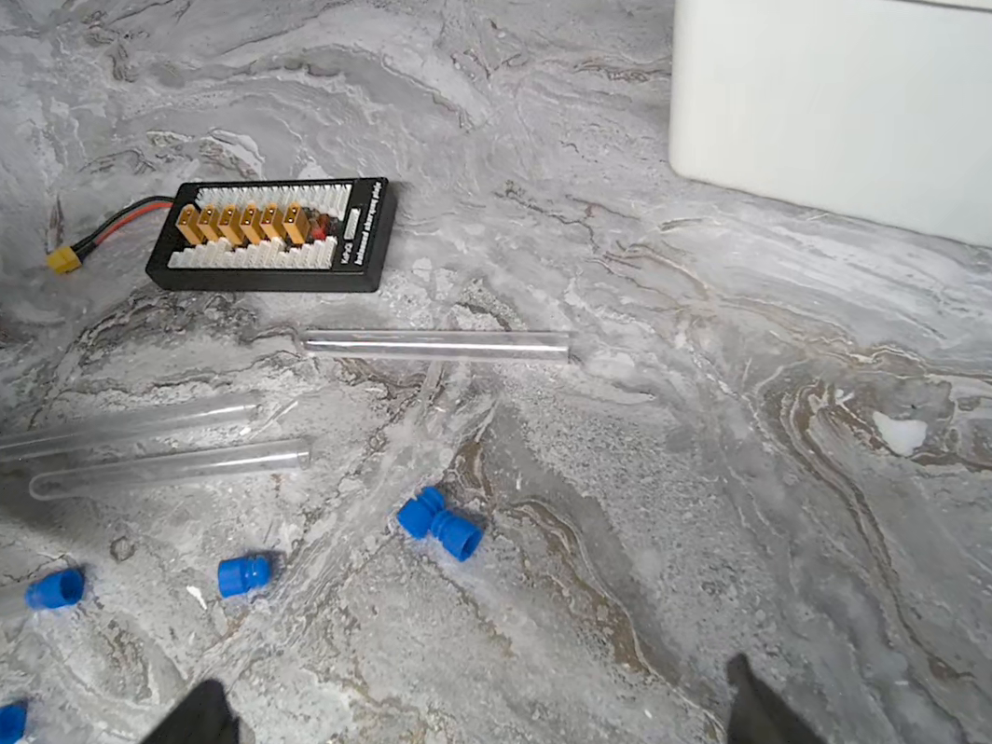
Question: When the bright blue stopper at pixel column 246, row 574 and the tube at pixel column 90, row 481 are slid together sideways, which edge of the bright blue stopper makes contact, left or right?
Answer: left

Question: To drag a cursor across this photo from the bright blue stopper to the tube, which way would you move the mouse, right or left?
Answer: left

